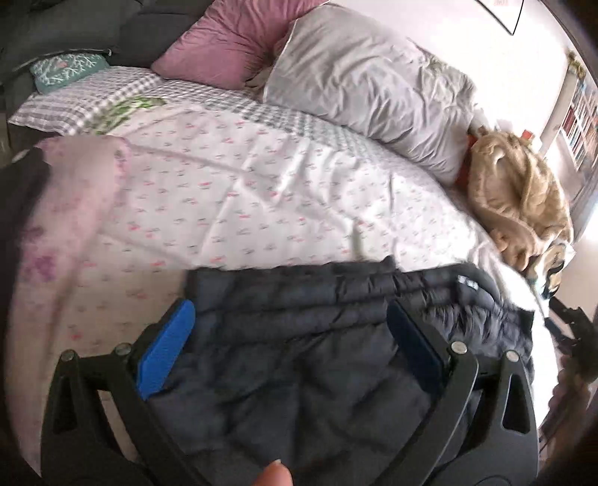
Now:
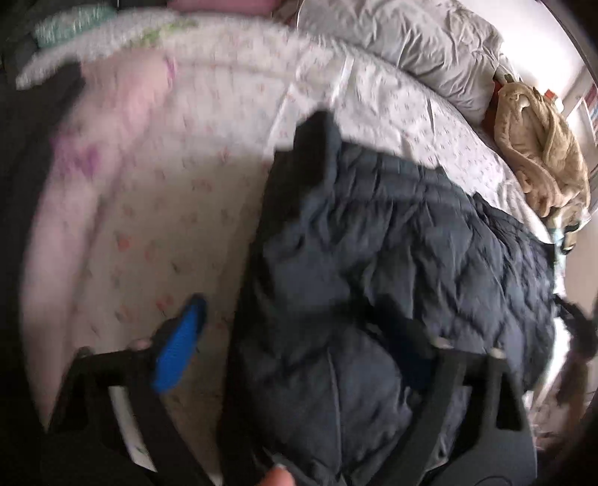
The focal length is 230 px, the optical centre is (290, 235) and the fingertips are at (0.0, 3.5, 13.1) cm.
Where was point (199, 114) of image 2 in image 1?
[144, 216]
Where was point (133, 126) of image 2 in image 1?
[83, 232]
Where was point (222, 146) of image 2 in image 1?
[156, 255]
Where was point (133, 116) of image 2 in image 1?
[83, 222]
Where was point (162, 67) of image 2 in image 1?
[111, 168]
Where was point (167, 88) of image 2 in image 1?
[117, 187]
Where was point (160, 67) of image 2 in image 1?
[110, 168]
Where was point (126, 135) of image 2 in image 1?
[77, 241]
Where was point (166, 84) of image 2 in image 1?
[116, 184]
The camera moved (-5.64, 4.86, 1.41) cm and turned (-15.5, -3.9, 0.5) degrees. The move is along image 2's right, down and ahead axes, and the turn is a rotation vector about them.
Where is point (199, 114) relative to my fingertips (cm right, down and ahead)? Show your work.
In image 1: (144, 216)
Lens distortion: too large to triangulate
Depth by eye ≈ 20.7 cm
Right of the camera ≈ -9.8 cm
Down from the camera ≈ -12.9 cm
Offset = (right, down, depth) − fingertips = (-9.8, -12.9, 20.7) − (0.0, 3.5, 13.1) = (-9.8, -16.4, 7.6) cm
Between the fingers? no
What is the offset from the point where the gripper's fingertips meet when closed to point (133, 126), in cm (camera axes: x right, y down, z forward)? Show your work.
In image 1: (83, 232)
Lens distortion: too large to triangulate
Depth by eye ≈ 15.0 cm
Right of the camera ≈ -13.9 cm
Down from the camera ≈ -9.6 cm
Offset = (right, down, depth) − fingertips = (-13.9, -9.6, 15.0) − (0.0, 3.5, 13.1) = (-13.9, -13.1, 1.9) cm
Between the fingers? no
